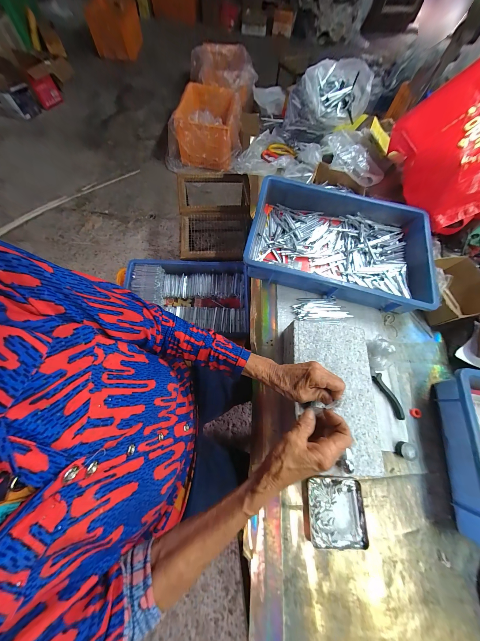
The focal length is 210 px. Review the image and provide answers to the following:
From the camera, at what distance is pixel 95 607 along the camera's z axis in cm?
18.9

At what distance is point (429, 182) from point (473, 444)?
0.625 metres

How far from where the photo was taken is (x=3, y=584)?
0.131m

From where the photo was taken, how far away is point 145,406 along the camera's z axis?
0.815 ft

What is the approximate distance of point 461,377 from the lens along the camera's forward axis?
0.395 m

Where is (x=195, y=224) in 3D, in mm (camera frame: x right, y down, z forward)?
(-248, -538, 1161)

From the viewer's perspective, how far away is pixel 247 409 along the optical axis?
91.3 cm

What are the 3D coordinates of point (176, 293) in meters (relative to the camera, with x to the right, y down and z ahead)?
(-0.243, -0.104, 0.789)

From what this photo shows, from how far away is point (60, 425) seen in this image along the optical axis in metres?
0.160

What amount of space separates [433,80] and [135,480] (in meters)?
1.817

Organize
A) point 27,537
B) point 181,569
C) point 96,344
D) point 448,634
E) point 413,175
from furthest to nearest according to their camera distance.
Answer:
1. point 413,175
2. point 448,634
3. point 181,569
4. point 96,344
5. point 27,537

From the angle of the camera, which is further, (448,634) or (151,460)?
(448,634)

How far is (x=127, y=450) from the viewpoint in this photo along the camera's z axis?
0.227 meters

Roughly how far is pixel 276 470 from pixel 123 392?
0.195 meters

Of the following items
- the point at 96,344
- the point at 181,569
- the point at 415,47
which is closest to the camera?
the point at 96,344

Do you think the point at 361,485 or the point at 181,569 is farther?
the point at 361,485

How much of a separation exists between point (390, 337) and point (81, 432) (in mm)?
592

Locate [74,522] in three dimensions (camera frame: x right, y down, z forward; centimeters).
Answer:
(-13.3, 16.2, 16.6)

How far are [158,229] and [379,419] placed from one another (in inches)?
55.95

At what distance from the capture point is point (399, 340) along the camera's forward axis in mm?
492

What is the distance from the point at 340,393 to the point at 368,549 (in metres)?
0.292

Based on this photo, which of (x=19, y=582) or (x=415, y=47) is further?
(x=415, y=47)

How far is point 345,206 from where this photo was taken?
56.7 centimetres
